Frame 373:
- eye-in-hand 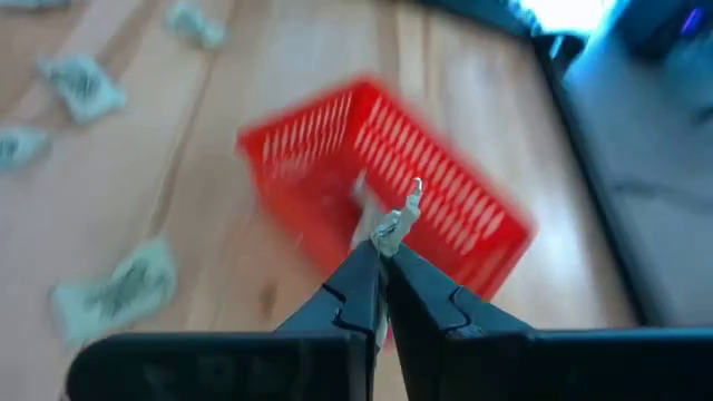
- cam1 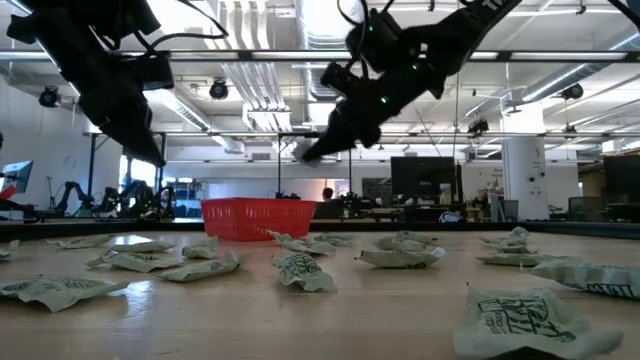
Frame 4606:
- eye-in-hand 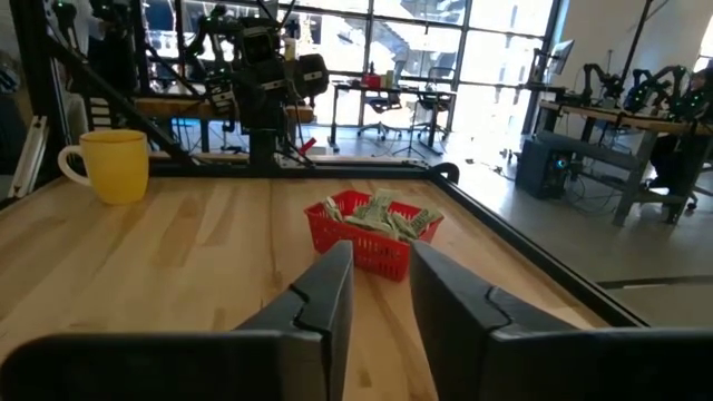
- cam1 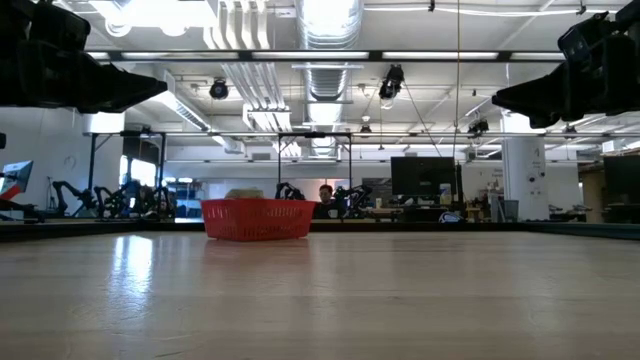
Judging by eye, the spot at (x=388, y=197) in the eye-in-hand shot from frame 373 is 26.8 cm from the camera.
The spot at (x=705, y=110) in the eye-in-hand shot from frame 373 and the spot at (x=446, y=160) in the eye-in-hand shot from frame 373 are 334.1 cm apart.
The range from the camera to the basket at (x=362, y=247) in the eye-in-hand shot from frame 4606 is 42.6 cm.
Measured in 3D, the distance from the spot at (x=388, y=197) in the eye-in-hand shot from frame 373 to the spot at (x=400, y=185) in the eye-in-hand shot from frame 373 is 1.3 cm.
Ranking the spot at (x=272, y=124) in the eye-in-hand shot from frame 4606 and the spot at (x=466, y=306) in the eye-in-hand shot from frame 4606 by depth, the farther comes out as the spot at (x=272, y=124) in the eye-in-hand shot from frame 4606.
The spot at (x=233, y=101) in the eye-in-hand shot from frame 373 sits 27.5 cm from the camera.
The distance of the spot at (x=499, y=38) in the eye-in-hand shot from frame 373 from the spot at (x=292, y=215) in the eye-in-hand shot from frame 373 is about 41.1 cm.
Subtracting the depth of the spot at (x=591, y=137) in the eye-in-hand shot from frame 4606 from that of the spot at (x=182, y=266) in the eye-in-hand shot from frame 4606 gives -321.2 cm.
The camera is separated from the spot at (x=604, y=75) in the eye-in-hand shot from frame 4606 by 331.6 cm.
